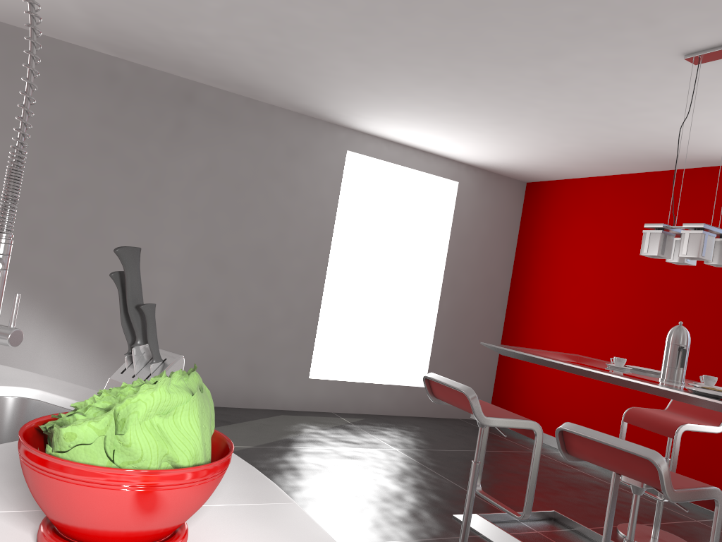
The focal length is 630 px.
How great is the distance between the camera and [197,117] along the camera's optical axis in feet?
16.5

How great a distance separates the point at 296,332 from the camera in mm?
5572

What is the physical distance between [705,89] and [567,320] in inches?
115

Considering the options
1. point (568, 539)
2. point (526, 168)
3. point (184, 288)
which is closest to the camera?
point (568, 539)

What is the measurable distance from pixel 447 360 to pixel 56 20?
4.49m

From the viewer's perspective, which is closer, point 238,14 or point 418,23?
point 418,23

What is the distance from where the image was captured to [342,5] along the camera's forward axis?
319cm

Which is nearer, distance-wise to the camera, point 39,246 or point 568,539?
point 568,539

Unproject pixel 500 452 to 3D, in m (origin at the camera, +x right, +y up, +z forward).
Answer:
(1.19, -1.54, 5.34)

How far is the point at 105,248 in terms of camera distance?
4763 mm

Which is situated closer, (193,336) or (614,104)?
(614,104)

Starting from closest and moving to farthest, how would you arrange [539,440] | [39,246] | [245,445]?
[539,440] → [245,445] → [39,246]

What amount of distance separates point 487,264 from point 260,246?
99.3 inches

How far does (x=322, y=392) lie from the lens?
574 cm

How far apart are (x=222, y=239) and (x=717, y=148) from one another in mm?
3834

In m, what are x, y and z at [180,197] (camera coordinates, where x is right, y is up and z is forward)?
(-1.45, 0.58, 5.01)

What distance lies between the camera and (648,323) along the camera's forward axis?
5.26 meters

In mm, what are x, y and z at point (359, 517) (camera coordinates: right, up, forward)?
(-6, -1298, 3294)

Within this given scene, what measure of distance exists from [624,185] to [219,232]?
3.63 m

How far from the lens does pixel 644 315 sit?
5.30m

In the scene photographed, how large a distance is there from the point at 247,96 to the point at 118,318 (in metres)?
2.08

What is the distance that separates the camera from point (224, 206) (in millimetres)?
5187

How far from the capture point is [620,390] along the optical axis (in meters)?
5.39
